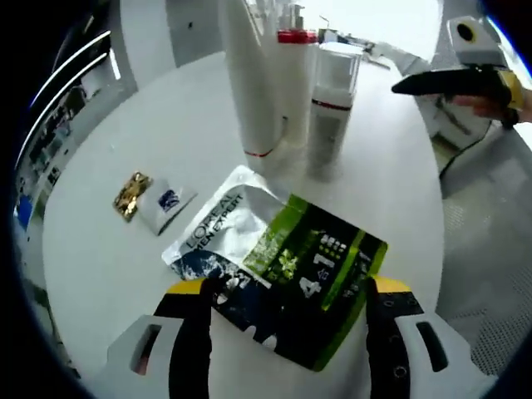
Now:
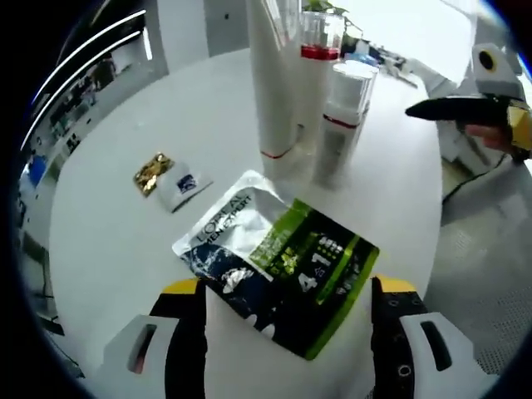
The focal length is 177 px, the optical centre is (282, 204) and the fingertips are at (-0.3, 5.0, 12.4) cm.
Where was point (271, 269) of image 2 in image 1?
[268, 275]
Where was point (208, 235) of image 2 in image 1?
[198, 240]
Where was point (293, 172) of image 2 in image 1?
[281, 169]
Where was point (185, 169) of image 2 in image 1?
[165, 186]
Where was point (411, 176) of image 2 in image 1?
[402, 157]
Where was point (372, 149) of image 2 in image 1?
[359, 134]
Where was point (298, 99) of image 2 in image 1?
[279, 89]
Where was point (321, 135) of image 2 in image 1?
[311, 123]
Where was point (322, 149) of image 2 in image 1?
[313, 138]
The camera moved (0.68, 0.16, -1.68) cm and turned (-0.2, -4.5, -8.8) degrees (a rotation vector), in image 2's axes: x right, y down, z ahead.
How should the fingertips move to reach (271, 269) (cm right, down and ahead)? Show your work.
In image 1: (268, 275)
Lens distortion: small
Without the rotation = (268, 275) rotated by (0.2, 4.5, 8.8) degrees = (271, 272)
Parallax in y = 272 - 269 = 3 px, too small to triangulate
Depth ≈ 13.5 cm
Right of the camera ≈ -0.9 cm
Down from the camera ≈ 5.2 cm
From the fingertips = (right, down, depth) - fingertips = (-0.9, 5.2, 13.5) - (-0.3, 5.0, 12.4) = (-0.6, 0.2, 1.1) cm
Between the fingers? maybe
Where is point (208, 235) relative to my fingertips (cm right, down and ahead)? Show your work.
In image 1: (198, 240)
Lens distortion: small
Without the rotation = (198, 240) rotated by (0.2, 4.5, 8.8) degrees = (210, 226)
Parallax in y = 226 - 235 = -9 px, too small to triangulate
Depth ≈ 15.0 cm
Right of the camera ≈ -6.8 cm
Down from the camera ≈ 2.8 cm
From the fingertips = (right, down, depth) - fingertips = (-6.8, 2.8, 15.0) - (-0.3, 5.0, 12.4) = (-6.5, -2.2, 2.6) cm
Between the fingers? no
